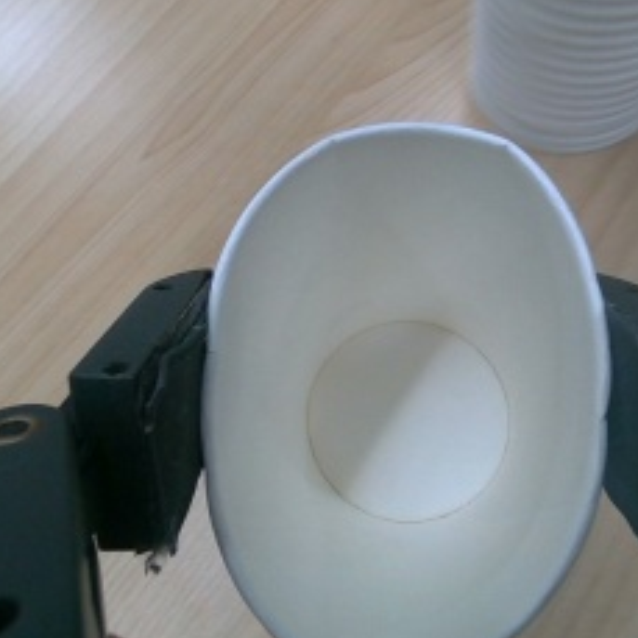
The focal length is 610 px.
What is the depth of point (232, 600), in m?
0.189
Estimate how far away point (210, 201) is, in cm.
23.7
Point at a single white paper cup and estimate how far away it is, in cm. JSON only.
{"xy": [405, 408], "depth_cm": 13.5}
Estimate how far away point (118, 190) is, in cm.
24.5
